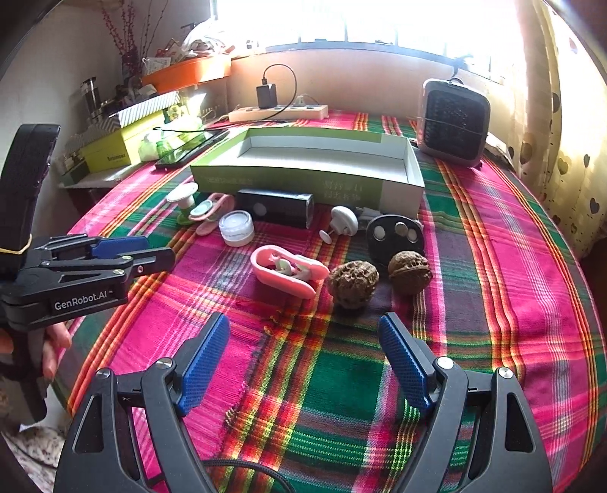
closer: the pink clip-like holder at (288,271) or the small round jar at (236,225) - the pink clip-like holder
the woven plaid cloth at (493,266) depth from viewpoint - 15.1 centimeters
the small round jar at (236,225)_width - 2.7 centimeters
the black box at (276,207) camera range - 18.7 centimeters
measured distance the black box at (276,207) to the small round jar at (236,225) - 3.6 centimeters
